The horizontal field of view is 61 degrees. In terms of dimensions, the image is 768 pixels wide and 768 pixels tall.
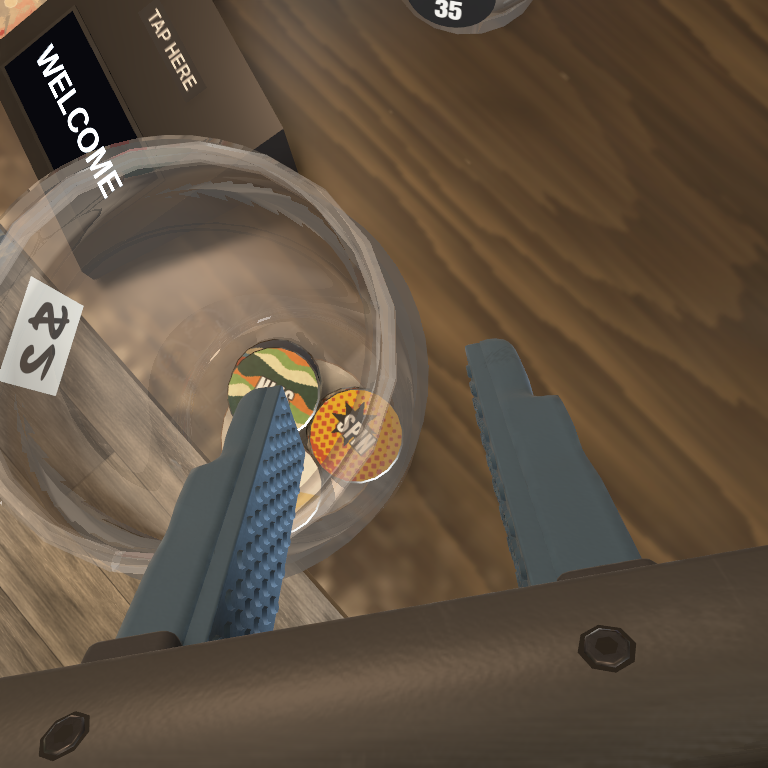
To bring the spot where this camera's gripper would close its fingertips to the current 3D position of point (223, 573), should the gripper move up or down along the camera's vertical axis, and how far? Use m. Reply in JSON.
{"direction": "down", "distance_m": 0.024}

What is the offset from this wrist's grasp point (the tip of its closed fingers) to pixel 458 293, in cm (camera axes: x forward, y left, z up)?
(26.1, -4.8, 6.1)

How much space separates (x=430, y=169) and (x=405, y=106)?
4.8 cm

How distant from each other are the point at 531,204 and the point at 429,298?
0.091 metres

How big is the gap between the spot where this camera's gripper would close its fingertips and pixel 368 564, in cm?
25.8

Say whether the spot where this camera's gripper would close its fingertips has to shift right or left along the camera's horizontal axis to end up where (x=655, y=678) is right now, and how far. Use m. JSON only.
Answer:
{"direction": "right", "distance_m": 0.022}

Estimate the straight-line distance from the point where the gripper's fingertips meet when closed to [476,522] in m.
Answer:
0.257

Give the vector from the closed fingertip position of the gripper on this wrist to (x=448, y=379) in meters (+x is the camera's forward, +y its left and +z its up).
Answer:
(0.252, -0.041, 0.007)

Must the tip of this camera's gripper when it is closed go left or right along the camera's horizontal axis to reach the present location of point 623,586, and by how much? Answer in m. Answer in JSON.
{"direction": "right", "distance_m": 0.023}

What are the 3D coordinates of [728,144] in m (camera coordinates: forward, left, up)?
(0.424, -0.225, 0.156)

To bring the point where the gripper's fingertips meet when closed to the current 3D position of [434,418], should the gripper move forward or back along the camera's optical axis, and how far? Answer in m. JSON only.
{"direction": "forward", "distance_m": 0.249}

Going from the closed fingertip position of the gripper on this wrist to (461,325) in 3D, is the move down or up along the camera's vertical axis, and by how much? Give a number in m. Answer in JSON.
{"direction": "up", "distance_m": 0.041}

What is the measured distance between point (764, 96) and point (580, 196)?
141 millimetres

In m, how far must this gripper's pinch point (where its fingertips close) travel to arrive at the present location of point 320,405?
0.241

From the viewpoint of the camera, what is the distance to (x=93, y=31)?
0.410 m

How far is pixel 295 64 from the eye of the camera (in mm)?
443

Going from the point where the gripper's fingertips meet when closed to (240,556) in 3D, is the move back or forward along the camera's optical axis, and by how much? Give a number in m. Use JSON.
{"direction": "back", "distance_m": 0.051}

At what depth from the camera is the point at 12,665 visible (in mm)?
1349

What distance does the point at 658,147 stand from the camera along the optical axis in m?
0.425

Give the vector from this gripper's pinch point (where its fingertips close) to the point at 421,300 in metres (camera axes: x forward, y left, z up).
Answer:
(0.261, -0.024, 0.057)
